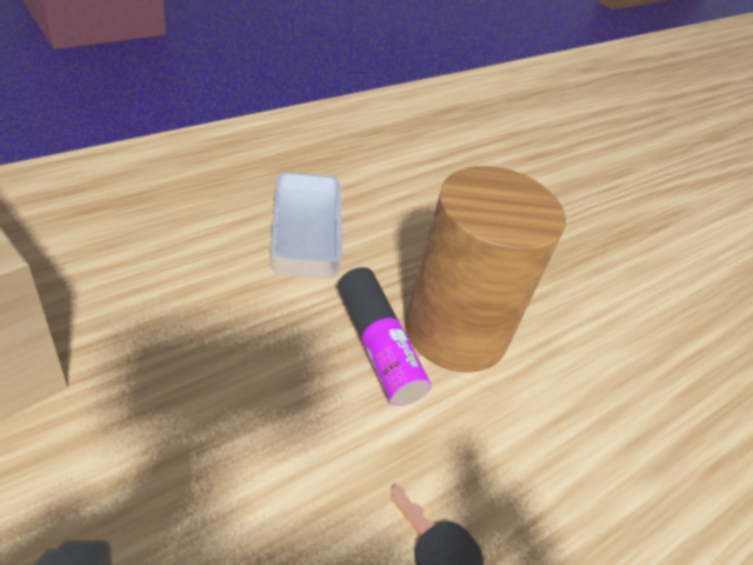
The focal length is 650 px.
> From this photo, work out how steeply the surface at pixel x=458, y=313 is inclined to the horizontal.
approximately 90 deg
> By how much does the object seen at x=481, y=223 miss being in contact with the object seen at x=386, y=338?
approximately 0.006 m
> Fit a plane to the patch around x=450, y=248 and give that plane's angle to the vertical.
approximately 0 deg
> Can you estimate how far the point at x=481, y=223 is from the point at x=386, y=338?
approximately 0.064 m
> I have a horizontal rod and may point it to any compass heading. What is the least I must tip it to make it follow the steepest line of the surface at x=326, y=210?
approximately 0 deg
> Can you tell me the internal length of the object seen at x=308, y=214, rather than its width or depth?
approximately 0.063 m
